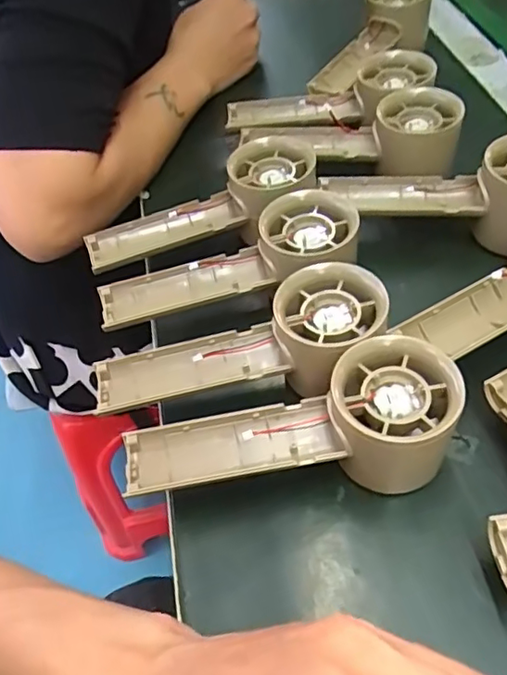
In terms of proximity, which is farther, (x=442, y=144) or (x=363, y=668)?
(x=442, y=144)

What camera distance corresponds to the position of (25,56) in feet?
1.250

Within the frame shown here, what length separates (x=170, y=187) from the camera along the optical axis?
0.475 m

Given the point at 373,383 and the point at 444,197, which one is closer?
the point at 373,383

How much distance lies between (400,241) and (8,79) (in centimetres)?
30.4

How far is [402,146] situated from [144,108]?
8.06 inches

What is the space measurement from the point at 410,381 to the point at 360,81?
27.3 centimetres

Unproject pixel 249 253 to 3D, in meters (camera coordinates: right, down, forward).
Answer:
(-0.002, -0.052, 0.354)

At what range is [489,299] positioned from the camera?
0.319 meters

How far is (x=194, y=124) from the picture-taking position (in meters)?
0.499

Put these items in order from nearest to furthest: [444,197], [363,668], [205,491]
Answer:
1. [363,668]
2. [205,491]
3. [444,197]

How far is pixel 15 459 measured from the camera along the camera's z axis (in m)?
1.349

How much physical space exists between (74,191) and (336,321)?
20.4 centimetres

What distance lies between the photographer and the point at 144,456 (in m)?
0.280

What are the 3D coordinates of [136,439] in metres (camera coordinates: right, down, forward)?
(-0.057, 0.050, 0.278)

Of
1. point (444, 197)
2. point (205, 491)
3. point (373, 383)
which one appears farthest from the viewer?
point (444, 197)

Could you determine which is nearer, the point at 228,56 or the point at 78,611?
the point at 78,611

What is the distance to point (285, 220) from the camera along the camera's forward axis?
34.6 cm

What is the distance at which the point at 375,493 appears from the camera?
28.1 cm

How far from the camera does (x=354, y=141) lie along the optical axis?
1.406 ft

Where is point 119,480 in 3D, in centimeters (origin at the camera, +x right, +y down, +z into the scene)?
(-20.3, 21.6, 85.9)

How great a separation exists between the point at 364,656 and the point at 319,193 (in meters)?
0.255

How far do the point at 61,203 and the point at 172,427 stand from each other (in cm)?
18.7
